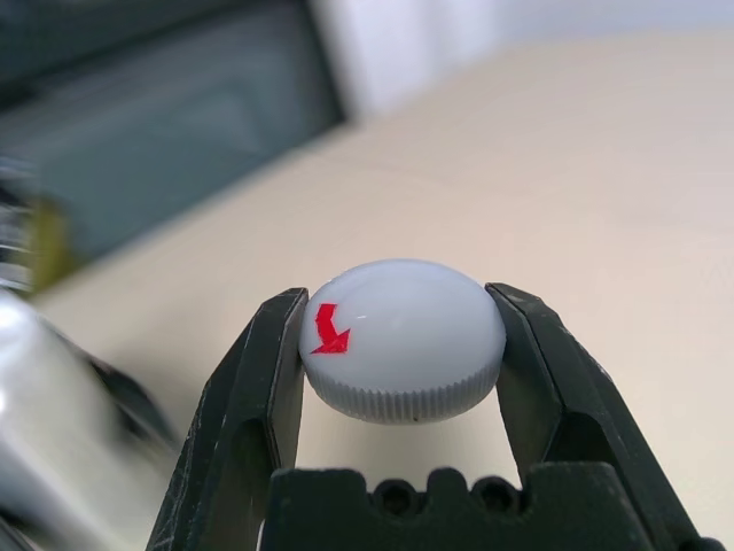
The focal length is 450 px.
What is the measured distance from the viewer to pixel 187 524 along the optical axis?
0.063 m

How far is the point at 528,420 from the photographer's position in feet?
0.309

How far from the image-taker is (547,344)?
0.095 metres

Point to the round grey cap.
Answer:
(404, 340)

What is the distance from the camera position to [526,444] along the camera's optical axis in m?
0.094

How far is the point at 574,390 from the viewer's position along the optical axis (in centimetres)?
8.3

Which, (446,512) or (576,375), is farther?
(576,375)

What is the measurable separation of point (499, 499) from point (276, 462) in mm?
40

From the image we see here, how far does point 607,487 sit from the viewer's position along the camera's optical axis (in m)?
0.062

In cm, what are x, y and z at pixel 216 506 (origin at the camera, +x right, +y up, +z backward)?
(-2.1, -3.4, -6.6)

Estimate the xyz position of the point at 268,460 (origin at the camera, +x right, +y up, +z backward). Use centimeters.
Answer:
(-1.7, -3.4, -8.3)

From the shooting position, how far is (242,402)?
82 mm

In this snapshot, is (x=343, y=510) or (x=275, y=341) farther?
(x=275, y=341)

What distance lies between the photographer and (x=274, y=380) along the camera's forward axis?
0.088 metres

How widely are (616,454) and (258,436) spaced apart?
60 mm

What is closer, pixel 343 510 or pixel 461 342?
pixel 343 510
